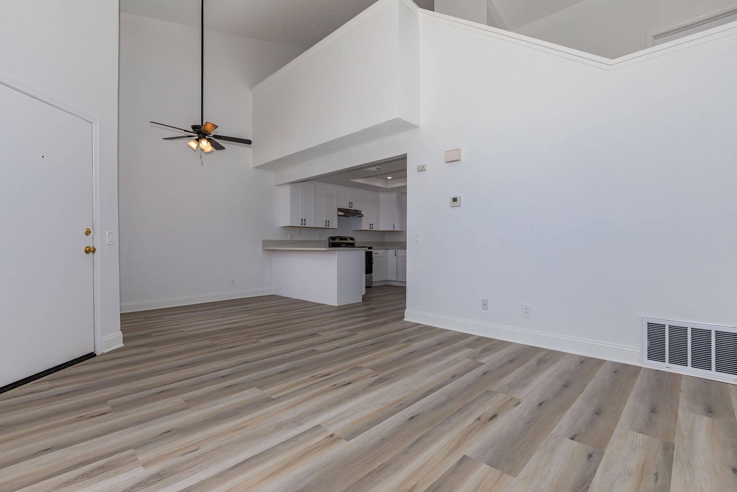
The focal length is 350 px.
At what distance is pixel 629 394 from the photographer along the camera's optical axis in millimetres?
2230

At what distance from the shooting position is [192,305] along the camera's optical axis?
5.68 metres

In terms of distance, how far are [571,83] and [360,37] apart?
8.24 ft

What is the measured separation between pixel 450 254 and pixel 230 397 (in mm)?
2660

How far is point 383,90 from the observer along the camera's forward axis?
13.2 ft

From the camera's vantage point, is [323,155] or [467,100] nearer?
[467,100]

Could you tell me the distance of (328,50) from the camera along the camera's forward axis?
481 cm

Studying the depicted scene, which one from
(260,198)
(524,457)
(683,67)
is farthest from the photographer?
(260,198)

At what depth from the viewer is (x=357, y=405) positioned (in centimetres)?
211

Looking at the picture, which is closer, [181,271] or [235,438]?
[235,438]

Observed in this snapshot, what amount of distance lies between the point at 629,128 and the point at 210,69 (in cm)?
613

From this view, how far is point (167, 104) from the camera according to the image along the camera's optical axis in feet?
18.2

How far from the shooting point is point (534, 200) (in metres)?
3.35

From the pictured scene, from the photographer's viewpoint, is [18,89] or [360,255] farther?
[360,255]

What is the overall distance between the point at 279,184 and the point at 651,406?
6297 millimetres

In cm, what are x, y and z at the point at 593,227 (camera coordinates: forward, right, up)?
(301, 194, 16)

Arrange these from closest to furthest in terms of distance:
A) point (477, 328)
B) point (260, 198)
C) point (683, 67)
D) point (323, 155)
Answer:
point (683, 67) < point (477, 328) < point (323, 155) < point (260, 198)

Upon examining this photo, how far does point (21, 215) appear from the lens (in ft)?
8.38

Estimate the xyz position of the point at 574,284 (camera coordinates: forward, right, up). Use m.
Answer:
(3.11, 1.83, -0.35)

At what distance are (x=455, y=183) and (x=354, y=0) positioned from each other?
3.81m

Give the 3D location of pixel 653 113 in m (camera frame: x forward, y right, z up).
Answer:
(2.76, 2.26, 1.04)

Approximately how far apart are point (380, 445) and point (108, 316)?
3.04 meters

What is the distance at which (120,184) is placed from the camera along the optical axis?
508cm
